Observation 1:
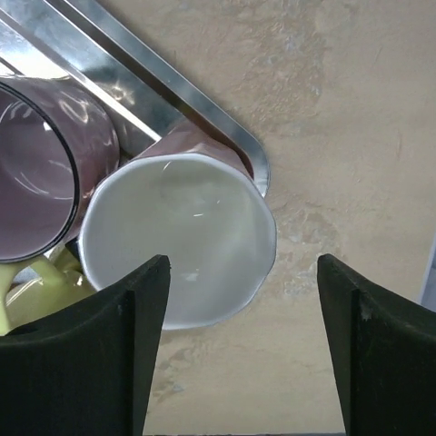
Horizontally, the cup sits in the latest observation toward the left.
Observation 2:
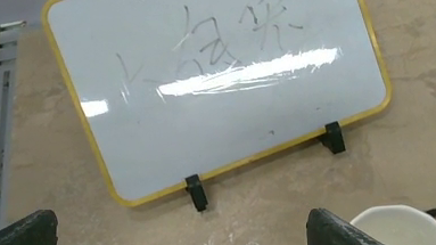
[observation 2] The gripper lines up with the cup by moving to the right.
